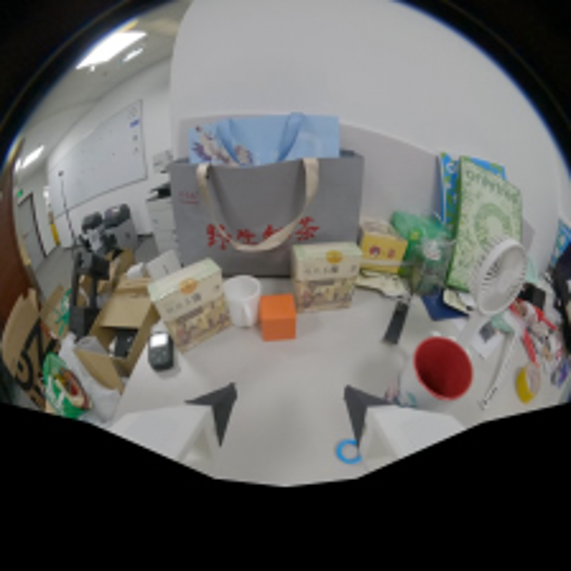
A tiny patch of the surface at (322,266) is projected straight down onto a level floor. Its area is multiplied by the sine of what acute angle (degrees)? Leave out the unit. 2
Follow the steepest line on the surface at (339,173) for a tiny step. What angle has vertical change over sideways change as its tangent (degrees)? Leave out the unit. 86
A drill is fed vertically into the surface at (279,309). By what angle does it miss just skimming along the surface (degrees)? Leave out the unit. 85
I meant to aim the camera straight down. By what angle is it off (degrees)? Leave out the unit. 53
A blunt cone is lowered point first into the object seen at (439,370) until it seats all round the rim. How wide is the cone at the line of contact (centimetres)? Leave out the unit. 8
